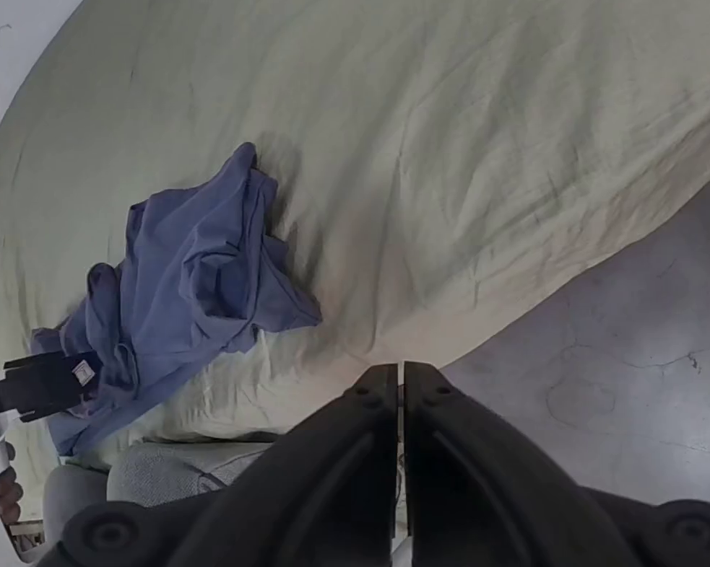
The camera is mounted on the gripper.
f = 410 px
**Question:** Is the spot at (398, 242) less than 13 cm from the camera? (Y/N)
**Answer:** N.

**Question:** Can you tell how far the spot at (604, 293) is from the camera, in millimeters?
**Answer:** 592

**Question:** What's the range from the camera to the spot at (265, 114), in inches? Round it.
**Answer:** 14

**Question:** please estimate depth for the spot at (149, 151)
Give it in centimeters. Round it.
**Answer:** 42

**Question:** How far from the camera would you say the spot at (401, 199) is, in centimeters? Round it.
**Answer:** 27

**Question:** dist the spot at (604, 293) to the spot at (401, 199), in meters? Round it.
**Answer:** 0.50

